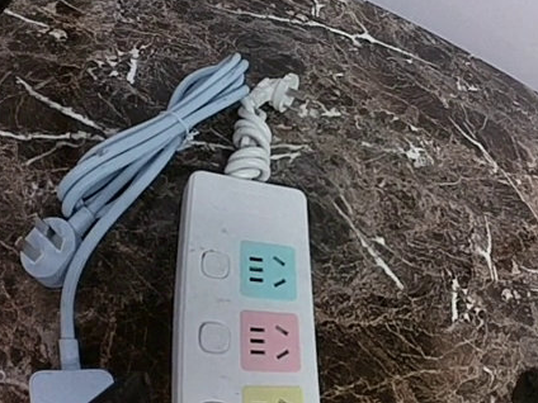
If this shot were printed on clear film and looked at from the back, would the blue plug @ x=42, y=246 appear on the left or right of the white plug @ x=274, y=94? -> right
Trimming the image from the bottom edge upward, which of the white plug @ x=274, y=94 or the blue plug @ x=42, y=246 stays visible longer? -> the white plug
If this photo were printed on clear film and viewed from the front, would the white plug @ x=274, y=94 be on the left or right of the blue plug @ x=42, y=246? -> right
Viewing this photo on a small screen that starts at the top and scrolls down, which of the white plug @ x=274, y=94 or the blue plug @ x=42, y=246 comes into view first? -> the white plug
